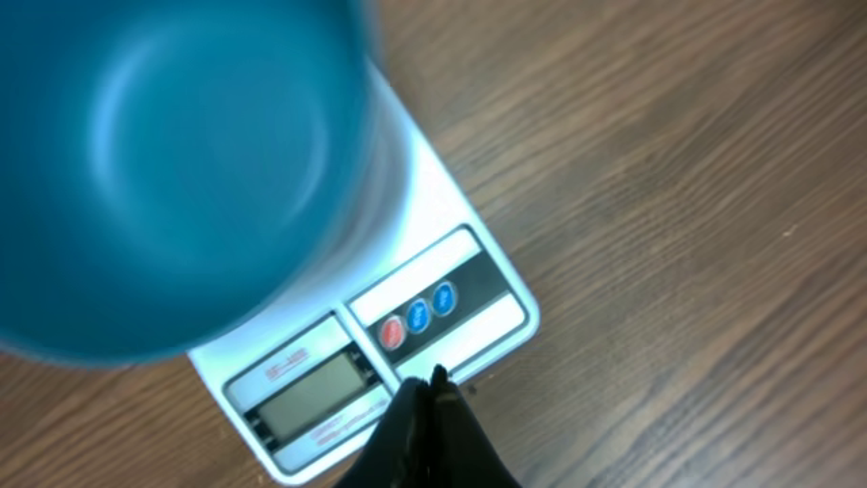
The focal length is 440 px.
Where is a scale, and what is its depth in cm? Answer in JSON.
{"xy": [411, 302], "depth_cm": 20.6}
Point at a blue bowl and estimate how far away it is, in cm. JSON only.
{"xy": [184, 103], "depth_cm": 19.8}
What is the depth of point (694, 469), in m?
0.211
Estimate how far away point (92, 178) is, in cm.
19.2
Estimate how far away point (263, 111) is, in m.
0.196
